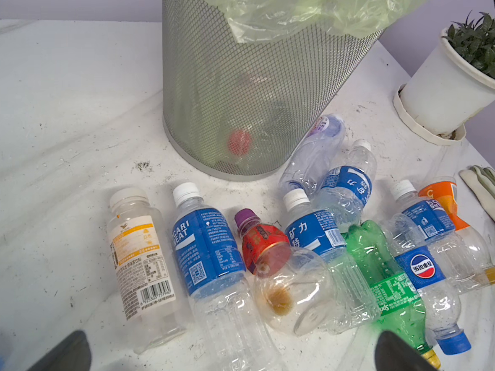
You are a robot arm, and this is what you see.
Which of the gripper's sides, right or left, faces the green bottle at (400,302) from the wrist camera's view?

right

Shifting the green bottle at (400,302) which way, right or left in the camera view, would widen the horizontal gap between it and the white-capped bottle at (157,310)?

right

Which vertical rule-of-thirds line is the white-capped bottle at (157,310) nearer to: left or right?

left

